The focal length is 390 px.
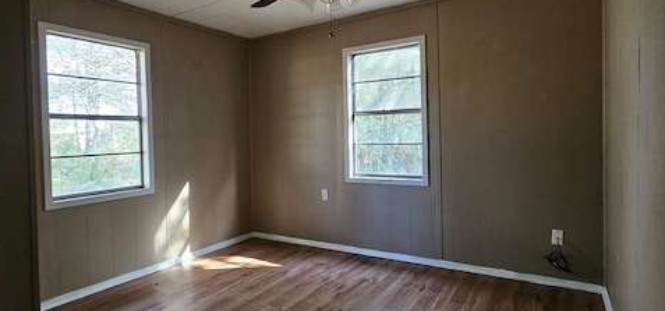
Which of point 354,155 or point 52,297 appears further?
point 354,155

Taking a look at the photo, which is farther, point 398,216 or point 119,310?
point 398,216

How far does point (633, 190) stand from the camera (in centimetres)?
194

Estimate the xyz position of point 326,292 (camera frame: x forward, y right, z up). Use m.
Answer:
(3.18, -0.05, -1.11)

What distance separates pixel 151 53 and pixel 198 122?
0.85 meters

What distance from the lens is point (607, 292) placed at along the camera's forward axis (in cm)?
289

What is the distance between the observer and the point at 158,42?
3.69 metres

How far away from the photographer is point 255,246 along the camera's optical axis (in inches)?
177

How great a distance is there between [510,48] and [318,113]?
200cm

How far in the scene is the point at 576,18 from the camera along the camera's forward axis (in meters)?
2.98

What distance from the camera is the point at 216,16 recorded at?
381cm

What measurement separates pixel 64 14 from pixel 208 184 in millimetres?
2095

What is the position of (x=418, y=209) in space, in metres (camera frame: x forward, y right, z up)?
(3.76, 0.82, -0.52)

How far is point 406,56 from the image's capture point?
12.4 feet

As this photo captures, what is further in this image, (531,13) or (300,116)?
(300,116)

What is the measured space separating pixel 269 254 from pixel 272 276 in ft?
2.21

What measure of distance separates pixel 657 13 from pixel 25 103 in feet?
6.78

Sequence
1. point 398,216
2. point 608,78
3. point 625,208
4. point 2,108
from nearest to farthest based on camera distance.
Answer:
point 2,108 → point 625,208 → point 608,78 → point 398,216

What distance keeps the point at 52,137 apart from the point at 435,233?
335 centimetres

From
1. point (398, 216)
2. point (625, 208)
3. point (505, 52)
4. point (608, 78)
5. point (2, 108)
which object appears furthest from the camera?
point (398, 216)

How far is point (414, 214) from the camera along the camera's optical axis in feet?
12.4

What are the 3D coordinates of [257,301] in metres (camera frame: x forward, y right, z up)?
(3.00, -0.59, -1.13)

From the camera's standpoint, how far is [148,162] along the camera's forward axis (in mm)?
3630
